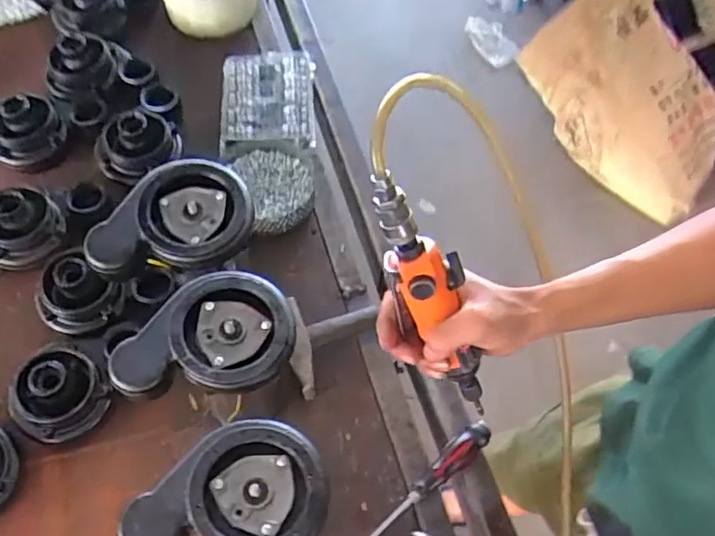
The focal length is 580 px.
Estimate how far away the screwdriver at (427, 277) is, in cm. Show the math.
Edges: (373, 173), (482, 412)
True size across the line of sight ≈ 20.4 cm
Size in pixels = sqrt((482 - 373)^2 + (412 - 173)^2) = 263 px
Distance from the camera = focal length * true size / size in pixels = 580 * 20.4 / 263 = 45.0 cm
